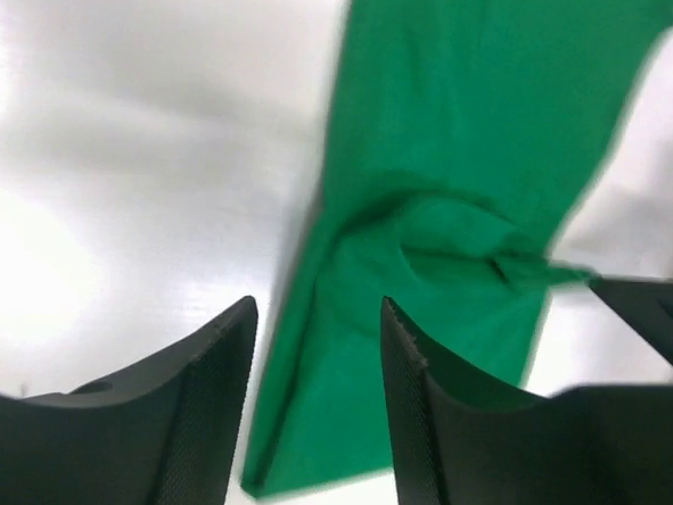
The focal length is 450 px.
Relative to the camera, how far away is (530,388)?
442 millimetres

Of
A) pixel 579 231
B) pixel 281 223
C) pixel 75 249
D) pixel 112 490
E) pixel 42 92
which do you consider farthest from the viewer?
pixel 579 231

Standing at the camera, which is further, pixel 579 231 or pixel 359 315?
pixel 579 231

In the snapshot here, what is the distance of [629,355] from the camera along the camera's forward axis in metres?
0.560

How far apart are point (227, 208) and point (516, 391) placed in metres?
0.159

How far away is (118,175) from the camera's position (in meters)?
0.175

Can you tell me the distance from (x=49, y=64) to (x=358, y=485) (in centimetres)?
33.2

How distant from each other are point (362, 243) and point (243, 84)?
100 millimetres

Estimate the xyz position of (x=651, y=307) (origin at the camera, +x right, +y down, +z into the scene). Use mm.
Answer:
(204, 36, 287)

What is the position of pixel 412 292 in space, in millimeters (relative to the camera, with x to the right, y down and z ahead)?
(46, 24, 271)

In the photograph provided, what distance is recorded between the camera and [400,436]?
0.331ft

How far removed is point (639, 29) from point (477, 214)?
0.192 meters

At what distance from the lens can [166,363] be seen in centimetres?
8.9

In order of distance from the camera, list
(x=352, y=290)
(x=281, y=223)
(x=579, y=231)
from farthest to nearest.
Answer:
(x=579, y=231)
(x=352, y=290)
(x=281, y=223)

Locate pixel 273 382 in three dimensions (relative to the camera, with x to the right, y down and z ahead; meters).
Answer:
(-0.035, 0.072, 0.248)

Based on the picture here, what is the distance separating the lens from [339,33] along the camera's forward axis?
0.202 m

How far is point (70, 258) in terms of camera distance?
176mm

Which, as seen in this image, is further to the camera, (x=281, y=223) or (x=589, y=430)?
(x=281, y=223)

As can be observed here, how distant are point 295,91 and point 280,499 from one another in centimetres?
26.1

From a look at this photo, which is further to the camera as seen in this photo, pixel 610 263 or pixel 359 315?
pixel 610 263

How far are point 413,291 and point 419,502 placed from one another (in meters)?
0.195

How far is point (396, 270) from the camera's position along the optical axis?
0.256 meters

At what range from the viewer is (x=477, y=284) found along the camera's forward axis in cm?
29.8
